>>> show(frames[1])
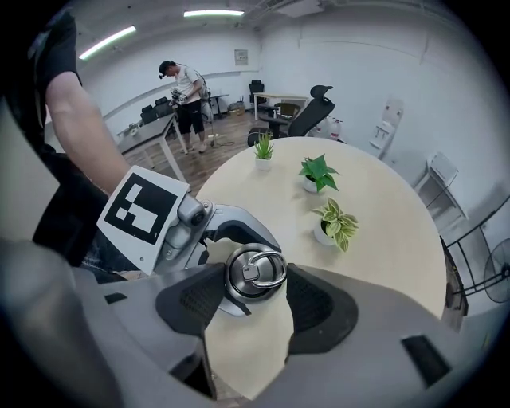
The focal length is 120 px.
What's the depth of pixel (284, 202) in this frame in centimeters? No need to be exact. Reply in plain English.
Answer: It's roughly 31 cm from the lens.
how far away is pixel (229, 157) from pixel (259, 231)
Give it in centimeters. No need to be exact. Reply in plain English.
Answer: 185 cm
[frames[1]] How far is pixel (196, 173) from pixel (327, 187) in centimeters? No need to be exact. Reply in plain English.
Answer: About 168 cm, straight-line.
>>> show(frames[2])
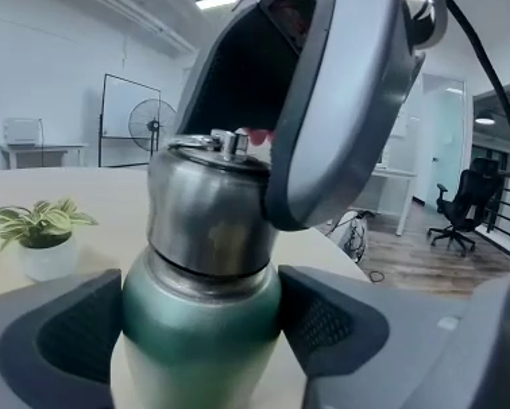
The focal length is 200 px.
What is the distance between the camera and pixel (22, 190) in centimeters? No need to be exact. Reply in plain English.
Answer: The camera is 28 cm from pixel (22, 190).
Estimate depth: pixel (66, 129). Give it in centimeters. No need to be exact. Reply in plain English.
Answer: 169 cm from the camera.
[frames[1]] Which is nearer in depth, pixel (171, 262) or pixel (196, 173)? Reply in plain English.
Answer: It looks like pixel (171, 262) is nearer.
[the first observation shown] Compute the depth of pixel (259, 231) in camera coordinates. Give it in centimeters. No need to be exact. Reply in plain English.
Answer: It's roughly 16 cm from the lens.
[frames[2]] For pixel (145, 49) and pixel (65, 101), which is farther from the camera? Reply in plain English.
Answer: Pixel (145, 49) is further.
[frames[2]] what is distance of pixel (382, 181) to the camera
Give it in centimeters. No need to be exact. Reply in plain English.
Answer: Depth: 315 cm.
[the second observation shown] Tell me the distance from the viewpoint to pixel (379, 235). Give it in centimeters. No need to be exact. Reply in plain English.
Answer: About 246 cm from the camera.
